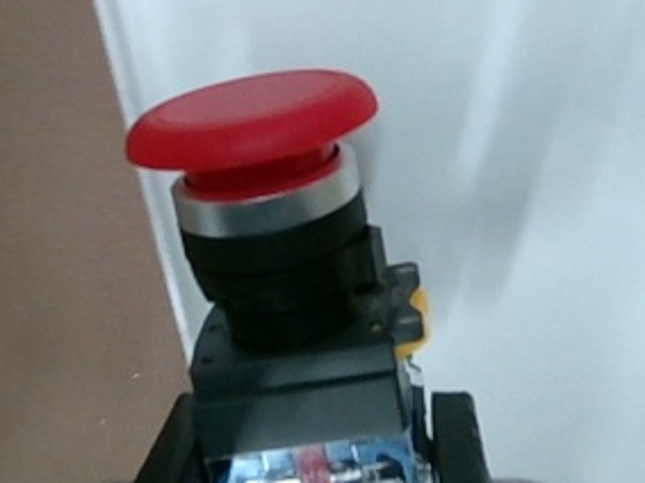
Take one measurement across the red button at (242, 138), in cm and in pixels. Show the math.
Actual span ≈ 3.8 cm
Edges: (131, 161), (375, 112)
Span in the image = sqrt((375 - 131)^2 + (161 - 112)^2) = 249 px
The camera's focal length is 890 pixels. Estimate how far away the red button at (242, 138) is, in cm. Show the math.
Distance = focal length * actual span / span in the image = 890 * 3.8 / 249 = 13.6 cm
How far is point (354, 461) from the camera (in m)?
0.136
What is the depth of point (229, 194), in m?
0.132
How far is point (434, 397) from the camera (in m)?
0.155
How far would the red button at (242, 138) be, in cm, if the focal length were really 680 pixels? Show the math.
Distance = focal length * actual span / span in the image = 680 * 3.8 / 249 = 10.4 cm
